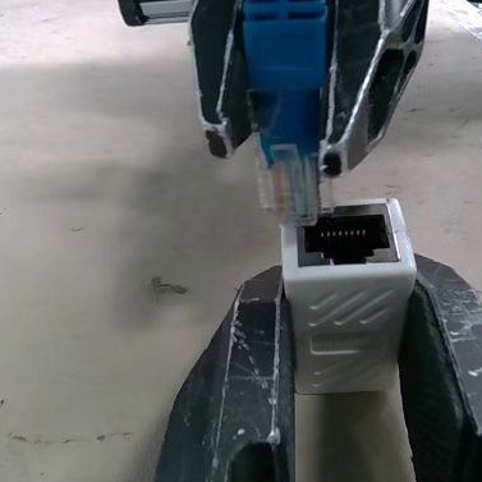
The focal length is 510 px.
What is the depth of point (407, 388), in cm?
8.1
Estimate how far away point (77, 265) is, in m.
0.112
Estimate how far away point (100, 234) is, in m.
0.119
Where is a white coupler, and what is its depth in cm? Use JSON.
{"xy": [345, 313], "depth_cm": 8.0}
